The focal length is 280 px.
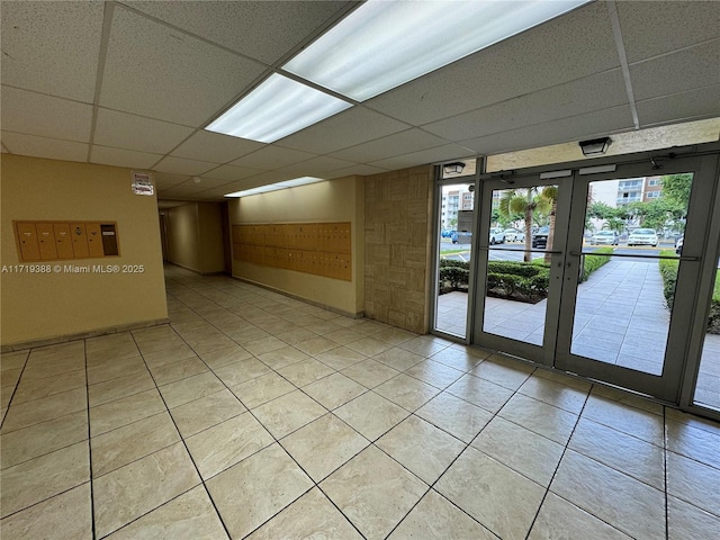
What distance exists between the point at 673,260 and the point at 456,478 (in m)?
2.82

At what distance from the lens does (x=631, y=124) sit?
2281 millimetres

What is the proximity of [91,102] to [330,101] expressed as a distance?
1.65 metres

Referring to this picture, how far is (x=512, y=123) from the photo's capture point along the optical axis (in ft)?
7.60

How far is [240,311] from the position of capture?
5418 millimetres

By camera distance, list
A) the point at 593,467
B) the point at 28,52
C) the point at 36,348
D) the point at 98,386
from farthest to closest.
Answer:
the point at 36,348
the point at 98,386
the point at 593,467
the point at 28,52

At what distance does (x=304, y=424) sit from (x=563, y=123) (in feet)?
10.4

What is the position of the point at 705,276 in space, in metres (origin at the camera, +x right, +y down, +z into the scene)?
(2.82, 0.05, 2.32)

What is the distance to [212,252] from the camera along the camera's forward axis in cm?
930

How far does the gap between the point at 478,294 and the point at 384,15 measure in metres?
3.17

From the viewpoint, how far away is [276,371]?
310 cm

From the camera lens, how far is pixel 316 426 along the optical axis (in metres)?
2.23

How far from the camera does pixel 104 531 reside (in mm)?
1451

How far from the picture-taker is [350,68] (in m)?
1.61

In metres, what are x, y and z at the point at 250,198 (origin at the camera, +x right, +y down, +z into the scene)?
(-2.83, -1.84, 7.35)

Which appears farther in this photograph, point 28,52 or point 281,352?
point 281,352

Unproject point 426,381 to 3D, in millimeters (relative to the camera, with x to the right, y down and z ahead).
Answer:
(682, 1140, 2900)

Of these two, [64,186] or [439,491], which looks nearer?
[439,491]

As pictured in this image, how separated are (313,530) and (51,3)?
260cm

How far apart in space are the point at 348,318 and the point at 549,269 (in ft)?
9.99

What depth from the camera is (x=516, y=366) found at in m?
3.25

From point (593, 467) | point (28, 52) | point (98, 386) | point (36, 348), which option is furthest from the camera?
point (36, 348)

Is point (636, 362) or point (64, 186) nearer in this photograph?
point (636, 362)
